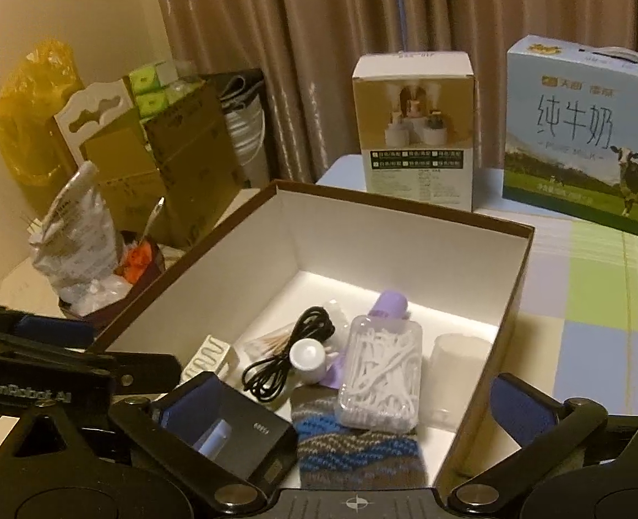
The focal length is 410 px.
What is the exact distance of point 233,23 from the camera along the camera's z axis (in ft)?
4.67

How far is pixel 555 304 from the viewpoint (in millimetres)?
357

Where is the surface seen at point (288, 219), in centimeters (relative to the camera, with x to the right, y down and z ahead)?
(-3.1, -4.1, 42.0)

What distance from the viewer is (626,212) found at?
0.40m

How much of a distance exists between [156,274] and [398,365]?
2.632ft

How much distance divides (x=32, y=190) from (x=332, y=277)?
134.3cm

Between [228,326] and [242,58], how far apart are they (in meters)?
1.46

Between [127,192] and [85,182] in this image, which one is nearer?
[85,182]

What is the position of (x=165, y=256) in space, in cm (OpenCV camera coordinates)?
(-41.4, -1.1, 106.3)

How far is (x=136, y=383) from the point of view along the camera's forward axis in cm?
15.9

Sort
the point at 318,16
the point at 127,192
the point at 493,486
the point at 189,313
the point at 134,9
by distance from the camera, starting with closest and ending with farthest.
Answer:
the point at 493,486, the point at 189,313, the point at 127,192, the point at 318,16, the point at 134,9

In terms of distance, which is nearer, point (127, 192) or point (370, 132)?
point (370, 132)

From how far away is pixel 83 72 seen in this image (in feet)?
4.35

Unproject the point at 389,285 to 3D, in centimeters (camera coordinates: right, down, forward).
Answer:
(6.9, 2.5, 39.9)

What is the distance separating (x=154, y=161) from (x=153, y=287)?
0.77 meters

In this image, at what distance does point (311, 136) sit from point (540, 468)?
5.279ft

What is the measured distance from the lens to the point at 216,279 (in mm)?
359

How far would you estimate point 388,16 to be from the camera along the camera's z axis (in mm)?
1154

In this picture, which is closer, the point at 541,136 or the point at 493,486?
the point at 493,486

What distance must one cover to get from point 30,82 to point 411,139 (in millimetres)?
1269

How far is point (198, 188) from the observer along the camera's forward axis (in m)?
1.16

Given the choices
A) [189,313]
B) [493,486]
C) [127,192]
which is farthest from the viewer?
[127,192]

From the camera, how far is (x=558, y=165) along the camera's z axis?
1.404ft
